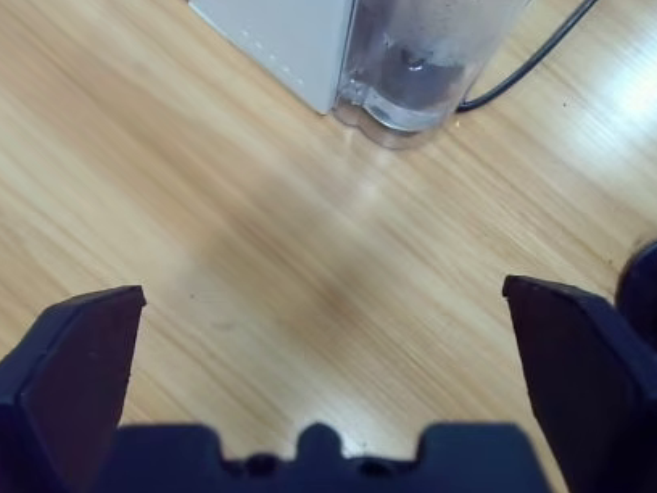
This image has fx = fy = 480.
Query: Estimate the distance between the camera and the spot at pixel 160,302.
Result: 29.7 centimeters.
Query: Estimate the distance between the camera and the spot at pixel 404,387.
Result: 29.9 centimeters.
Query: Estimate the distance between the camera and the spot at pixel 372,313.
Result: 31.0 centimeters.
